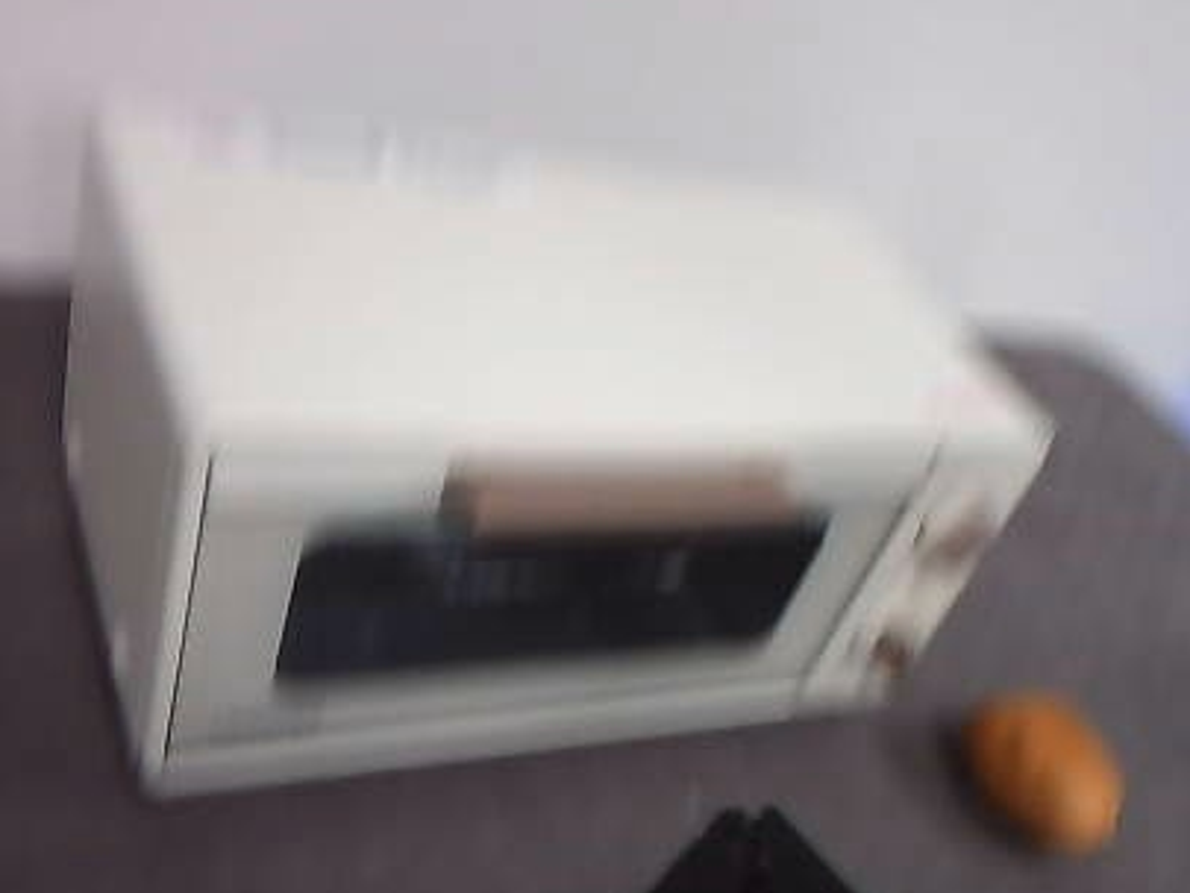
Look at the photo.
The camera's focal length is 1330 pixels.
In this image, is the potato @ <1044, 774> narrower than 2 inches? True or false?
false

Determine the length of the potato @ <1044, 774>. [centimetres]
around 9.3 centimetres

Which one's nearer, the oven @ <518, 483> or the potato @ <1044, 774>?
the oven

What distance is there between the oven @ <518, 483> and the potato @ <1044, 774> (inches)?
around 13.2 inches

